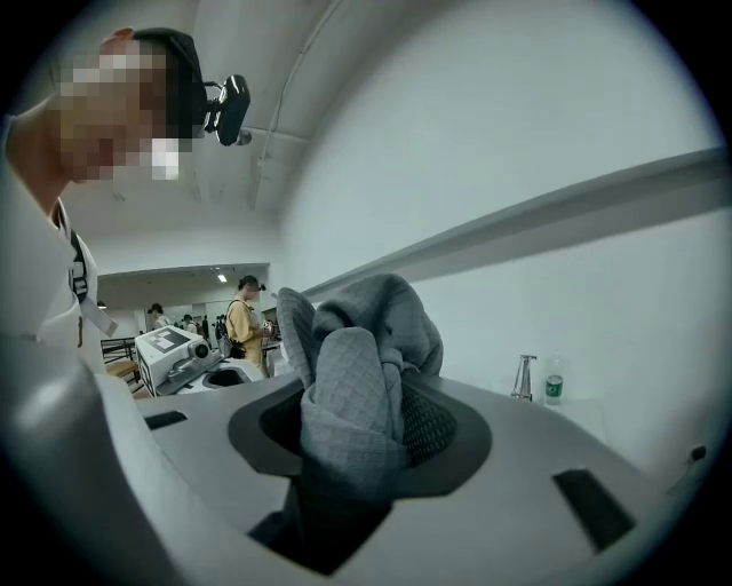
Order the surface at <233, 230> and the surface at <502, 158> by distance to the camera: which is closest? surface at <502, 158>
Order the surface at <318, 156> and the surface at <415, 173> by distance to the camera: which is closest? surface at <415, 173>
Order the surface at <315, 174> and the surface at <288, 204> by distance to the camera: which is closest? surface at <315, 174>
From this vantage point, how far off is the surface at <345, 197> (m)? 1.10
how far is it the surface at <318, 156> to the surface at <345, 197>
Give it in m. 0.77
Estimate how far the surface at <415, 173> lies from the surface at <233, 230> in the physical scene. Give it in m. 2.95
